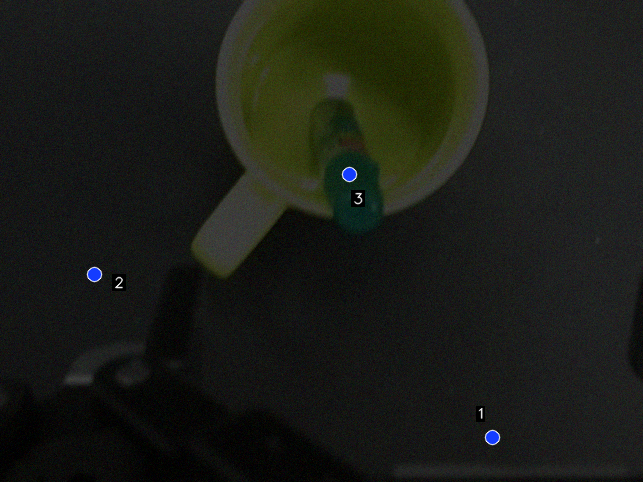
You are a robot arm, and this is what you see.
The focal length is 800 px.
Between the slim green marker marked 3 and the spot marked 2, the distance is 161 mm.
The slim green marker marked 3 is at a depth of 232 mm.
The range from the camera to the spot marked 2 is 346 mm.
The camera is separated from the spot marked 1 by 357 mm.
